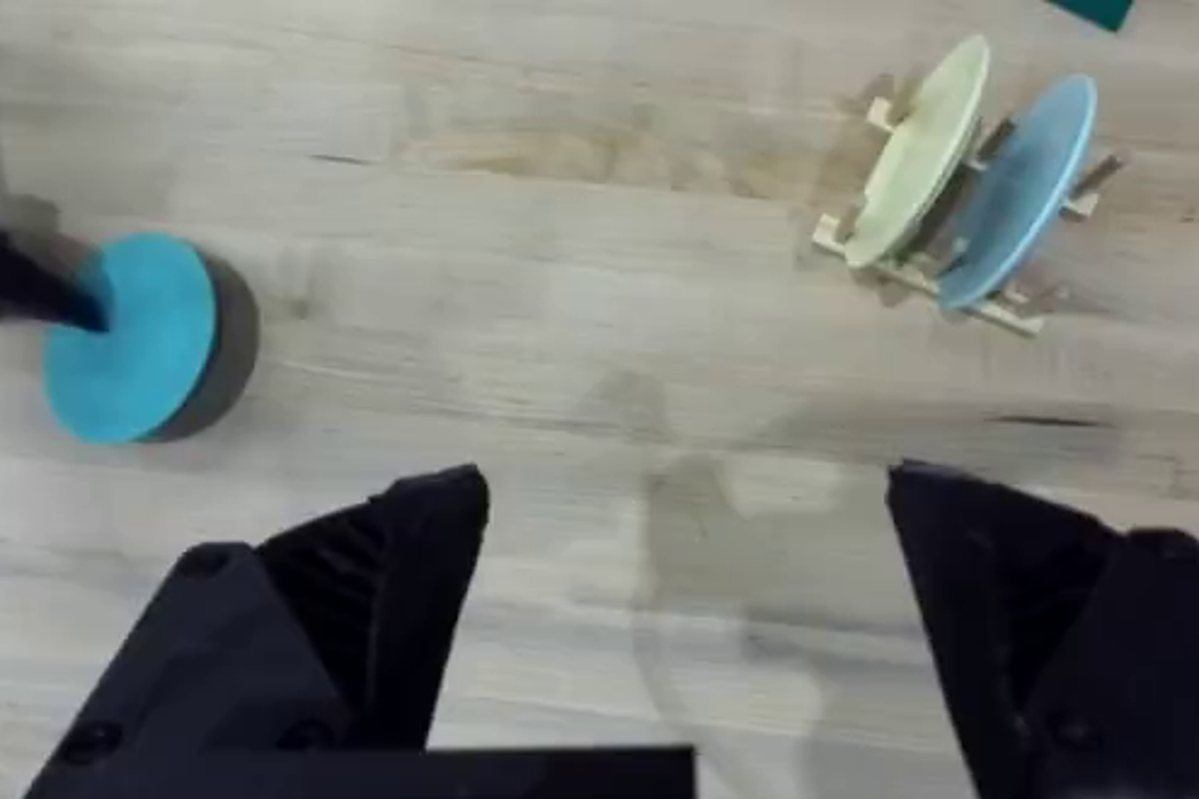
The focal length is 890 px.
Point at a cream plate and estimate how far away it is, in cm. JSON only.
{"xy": [921, 146], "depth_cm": 40.3}
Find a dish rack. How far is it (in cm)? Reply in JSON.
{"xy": [1006, 315], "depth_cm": 46.1}
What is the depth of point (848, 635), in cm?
46.7
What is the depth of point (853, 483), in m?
0.470
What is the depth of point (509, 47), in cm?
48.7
